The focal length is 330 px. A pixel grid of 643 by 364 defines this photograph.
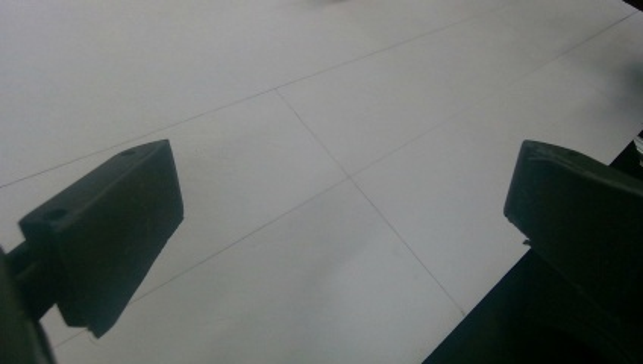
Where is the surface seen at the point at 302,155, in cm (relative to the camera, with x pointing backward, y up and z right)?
(-22.5, 1.8, -1.3)

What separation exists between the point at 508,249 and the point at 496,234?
0.039ft

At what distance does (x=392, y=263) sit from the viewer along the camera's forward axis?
196mm

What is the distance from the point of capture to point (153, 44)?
253mm

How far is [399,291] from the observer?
7.40 inches

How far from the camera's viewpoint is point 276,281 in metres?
0.178

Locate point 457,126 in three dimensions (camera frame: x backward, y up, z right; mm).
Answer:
(-271, 46, 112)

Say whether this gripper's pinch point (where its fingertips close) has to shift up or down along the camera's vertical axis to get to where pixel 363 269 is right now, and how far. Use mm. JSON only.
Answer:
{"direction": "down", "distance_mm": 55}

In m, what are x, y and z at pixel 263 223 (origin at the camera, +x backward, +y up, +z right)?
(-0.194, -0.024, -0.034)

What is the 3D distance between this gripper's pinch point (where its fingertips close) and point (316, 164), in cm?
11.6

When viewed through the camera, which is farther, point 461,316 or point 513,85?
point 513,85

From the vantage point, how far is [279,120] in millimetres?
238

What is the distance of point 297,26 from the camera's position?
0.300m

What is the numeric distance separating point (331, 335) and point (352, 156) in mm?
117

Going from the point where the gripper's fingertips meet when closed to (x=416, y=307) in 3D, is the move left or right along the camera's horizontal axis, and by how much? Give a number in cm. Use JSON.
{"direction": "right", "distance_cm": 4.9}

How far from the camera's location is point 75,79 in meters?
0.221

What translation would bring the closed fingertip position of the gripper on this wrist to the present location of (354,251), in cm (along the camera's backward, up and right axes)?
(-8.8, -4.5, 1.5)

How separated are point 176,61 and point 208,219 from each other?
13.6 centimetres

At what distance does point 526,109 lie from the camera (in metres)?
0.301

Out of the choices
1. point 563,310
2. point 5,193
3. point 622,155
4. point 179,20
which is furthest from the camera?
point 622,155

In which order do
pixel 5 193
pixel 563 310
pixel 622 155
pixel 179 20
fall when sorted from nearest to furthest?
pixel 5 193, pixel 563 310, pixel 179 20, pixel 622 155

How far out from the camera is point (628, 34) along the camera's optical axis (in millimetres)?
421

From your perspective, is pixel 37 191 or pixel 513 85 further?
pixel 513 85

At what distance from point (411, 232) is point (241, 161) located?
0.118 metres

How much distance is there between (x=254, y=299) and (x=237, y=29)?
0.739 feet

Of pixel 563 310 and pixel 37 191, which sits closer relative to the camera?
pixel 37 191

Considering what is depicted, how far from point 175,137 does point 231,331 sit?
12.6 centimetres
